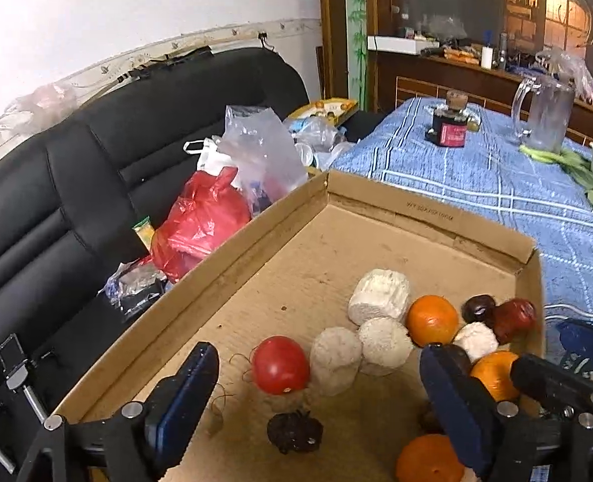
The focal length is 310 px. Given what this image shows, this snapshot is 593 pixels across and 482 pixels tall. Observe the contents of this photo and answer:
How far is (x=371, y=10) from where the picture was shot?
98.3cm

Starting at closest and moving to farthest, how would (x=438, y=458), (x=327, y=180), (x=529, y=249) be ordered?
(x=438, y=458) → (x=529, y=249) → (x=327, y=180)

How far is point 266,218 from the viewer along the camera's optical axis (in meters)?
0.229

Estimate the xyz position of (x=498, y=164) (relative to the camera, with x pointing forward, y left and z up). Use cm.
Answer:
(37.4, -29.7, 12.0)

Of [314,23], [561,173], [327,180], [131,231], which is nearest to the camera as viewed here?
[327,180]

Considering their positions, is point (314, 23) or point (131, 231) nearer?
point (131, 231)

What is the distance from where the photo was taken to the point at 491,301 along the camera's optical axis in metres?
0.178

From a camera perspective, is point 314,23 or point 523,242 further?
point 314,23

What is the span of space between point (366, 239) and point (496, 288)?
12.0 centimetres

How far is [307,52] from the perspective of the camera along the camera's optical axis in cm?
144.8

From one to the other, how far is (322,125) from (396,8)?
752 mm

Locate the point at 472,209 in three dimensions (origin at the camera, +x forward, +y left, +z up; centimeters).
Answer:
(29.8, -19.2, 3.8)

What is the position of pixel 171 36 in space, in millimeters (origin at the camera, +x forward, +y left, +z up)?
(937, 503, 809)

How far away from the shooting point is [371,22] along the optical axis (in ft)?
3.350

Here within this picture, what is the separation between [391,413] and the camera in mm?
140

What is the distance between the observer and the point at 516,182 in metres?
0.297

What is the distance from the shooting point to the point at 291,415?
13.2 cm

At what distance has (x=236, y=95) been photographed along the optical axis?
102.4 centimetres

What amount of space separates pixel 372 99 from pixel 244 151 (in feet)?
2.794

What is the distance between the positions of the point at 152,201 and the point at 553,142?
0.992m

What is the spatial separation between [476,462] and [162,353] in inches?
6.77

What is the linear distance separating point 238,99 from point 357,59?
70.1cm
